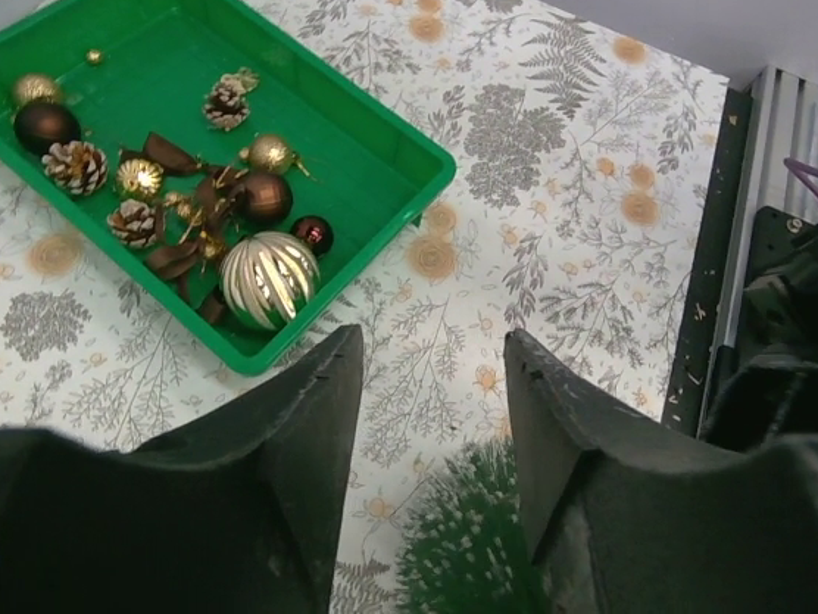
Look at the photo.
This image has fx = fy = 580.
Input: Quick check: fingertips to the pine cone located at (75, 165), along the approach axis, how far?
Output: around 27.9 cm
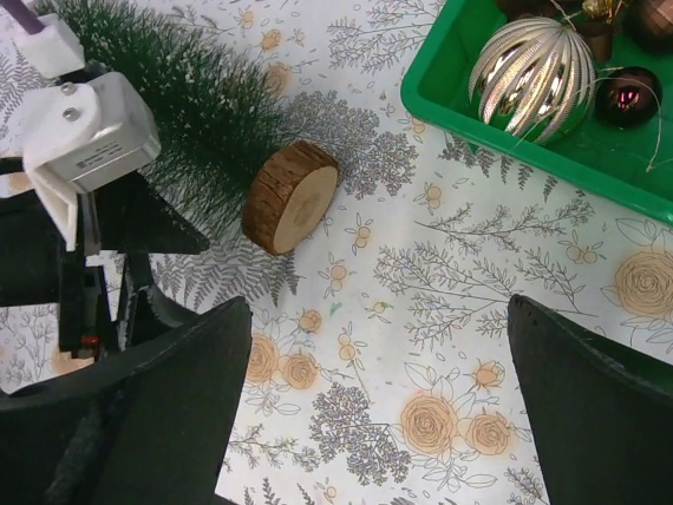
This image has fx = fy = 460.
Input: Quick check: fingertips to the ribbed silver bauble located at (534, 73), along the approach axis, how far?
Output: around 15.7 cm
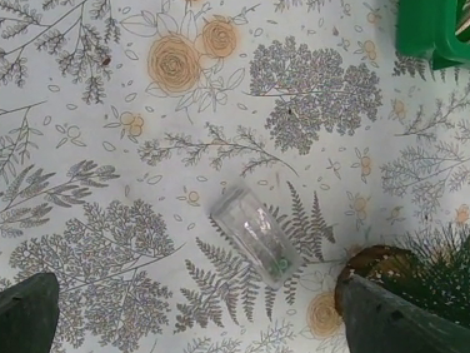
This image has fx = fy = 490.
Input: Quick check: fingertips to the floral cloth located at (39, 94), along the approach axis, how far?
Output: around 17.2 cm
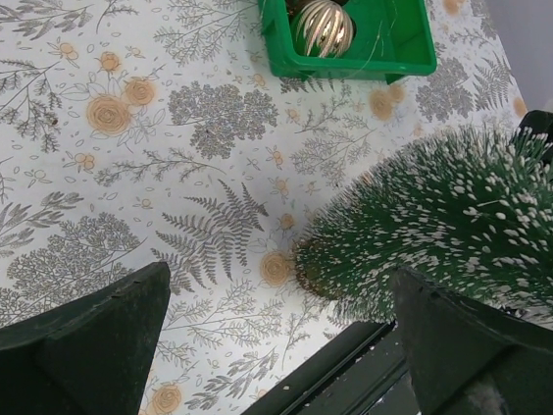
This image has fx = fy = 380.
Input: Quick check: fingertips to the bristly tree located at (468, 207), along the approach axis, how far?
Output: around 4.9 cm
